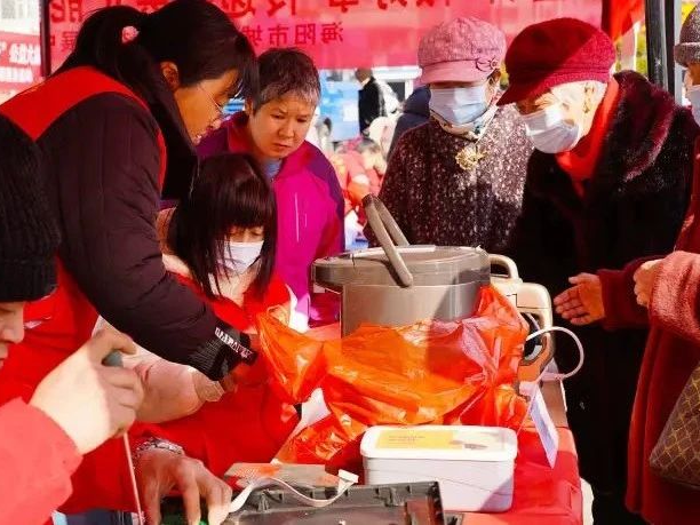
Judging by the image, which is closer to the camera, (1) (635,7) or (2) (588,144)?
(2) (588,144)

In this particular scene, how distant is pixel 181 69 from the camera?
2113 millimetres

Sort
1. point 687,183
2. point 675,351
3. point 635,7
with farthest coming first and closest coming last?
point 635,7
point 687,183
point 675,351

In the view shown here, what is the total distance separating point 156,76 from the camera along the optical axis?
205cm

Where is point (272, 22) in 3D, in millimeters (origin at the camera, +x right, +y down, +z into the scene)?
(-320, -995, 4305)

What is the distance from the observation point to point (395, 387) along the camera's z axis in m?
1.89

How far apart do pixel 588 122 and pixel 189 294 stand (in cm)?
132

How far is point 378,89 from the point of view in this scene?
10.0 metres

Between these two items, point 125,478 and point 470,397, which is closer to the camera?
point 125,478

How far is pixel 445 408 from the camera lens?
6.23 ft

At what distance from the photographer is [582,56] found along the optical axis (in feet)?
9.11

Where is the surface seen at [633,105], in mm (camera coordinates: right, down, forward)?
(757, -421, 2861)

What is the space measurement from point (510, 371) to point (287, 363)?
0.42 metres

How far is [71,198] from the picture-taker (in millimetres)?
1865

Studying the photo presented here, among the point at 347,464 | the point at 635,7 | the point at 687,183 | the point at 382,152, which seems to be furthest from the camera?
the point at 382,152

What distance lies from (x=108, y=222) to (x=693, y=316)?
44.0 inches

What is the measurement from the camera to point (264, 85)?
3296 mm

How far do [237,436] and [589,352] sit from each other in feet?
4.04

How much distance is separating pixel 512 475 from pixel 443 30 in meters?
1.94

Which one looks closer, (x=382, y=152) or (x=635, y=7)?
(x=635, y=7)

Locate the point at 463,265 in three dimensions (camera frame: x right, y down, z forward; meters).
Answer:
(0.22, 0.01, 2.02)

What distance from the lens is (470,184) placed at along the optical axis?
3300mm

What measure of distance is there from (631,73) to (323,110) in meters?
9.95
